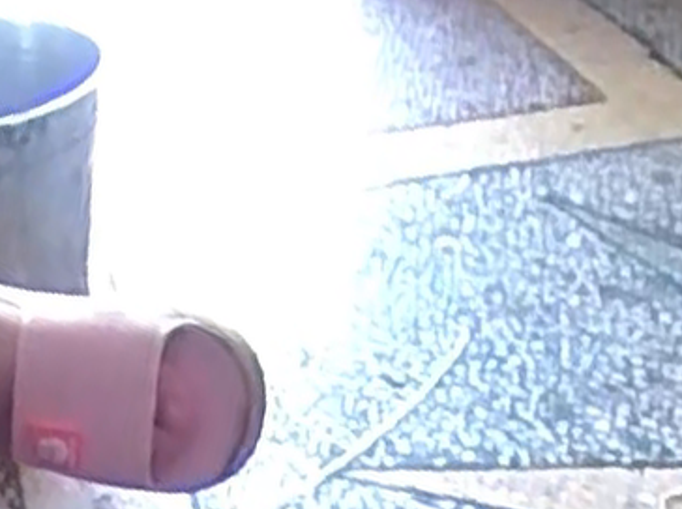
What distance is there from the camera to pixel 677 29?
8.202 feet

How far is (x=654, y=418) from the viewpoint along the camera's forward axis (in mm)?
1458

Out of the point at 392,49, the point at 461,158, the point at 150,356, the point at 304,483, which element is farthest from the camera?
the point at 392,49

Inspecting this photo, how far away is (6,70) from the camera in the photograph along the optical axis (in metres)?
1.454

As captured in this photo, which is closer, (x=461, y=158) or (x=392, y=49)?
(x=461, y=158)

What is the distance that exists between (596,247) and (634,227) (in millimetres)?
72

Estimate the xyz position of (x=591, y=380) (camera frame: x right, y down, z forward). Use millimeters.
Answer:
(273, 138, 1520)

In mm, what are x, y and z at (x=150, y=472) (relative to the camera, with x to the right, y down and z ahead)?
(-99, 114, 711)

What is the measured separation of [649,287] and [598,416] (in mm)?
284

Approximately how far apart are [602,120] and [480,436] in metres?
0.800

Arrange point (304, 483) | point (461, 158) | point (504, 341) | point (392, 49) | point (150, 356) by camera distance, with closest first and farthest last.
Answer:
point (150, 356) < point (304, 483) < point (504, 341) < point (461, 158) < point (392, 49)

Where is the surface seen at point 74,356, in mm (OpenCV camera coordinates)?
(-134, 51, 682)

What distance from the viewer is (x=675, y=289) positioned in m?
1.682

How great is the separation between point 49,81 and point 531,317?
61.9cm

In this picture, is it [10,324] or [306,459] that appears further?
[306,459]

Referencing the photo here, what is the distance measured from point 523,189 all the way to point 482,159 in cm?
10.7

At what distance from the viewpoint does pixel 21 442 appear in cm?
70.3

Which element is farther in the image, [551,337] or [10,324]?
[551,337]

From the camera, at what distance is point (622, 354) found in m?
1.547

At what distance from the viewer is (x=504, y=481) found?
1.371m

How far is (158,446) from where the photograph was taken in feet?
2.317

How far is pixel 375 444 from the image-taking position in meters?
1.420

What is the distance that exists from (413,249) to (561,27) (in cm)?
86.1
